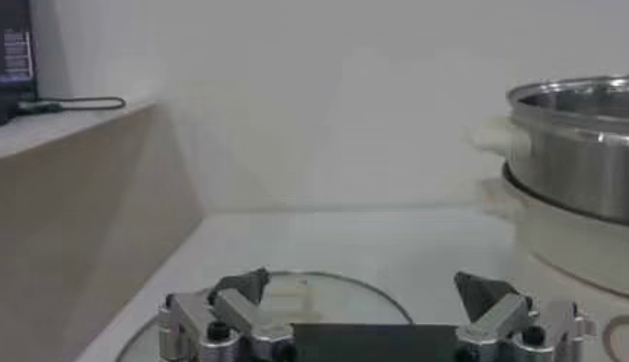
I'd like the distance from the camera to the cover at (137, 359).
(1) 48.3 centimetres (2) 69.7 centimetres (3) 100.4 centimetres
1
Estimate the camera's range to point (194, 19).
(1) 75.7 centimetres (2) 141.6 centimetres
1
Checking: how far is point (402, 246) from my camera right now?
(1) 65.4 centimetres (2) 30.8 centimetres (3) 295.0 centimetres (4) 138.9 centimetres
1
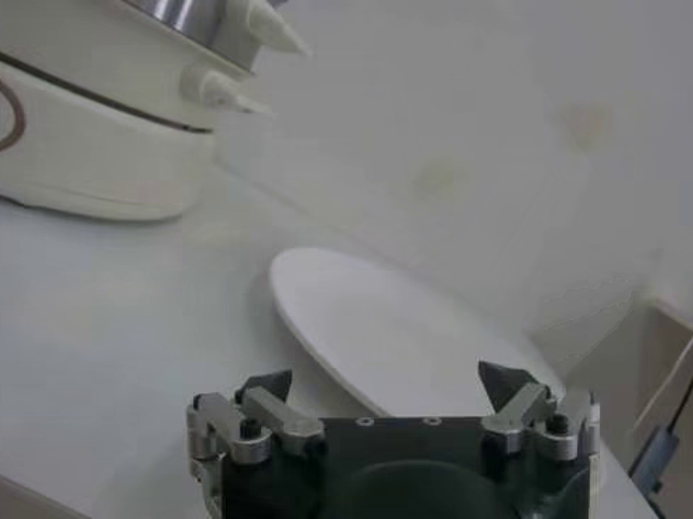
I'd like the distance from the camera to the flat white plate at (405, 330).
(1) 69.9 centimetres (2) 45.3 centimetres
2
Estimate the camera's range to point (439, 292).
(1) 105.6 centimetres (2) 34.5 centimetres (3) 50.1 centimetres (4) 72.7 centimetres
4
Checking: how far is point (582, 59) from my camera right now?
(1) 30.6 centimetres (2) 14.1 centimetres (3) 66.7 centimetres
3
